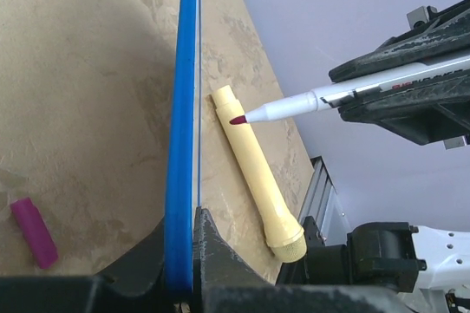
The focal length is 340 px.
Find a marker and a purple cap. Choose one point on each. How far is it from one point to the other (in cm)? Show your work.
Marker: at (331, 96), depth ≈ 13.5 cm
Purple cap: at (27, 214), depth ≈ 19.3 cm
Gap across the image ≈ 16.4 cm
Depth gap = 19.3 - 13.5 = 5.8 cm
Total distance = sqrt(gap across the image^2 + depth gap^2) = sqrt(16.4^2 + 5.8^2) = 17.4 cm
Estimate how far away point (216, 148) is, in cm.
39.9
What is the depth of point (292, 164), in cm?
60.0
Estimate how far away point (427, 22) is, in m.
0.181
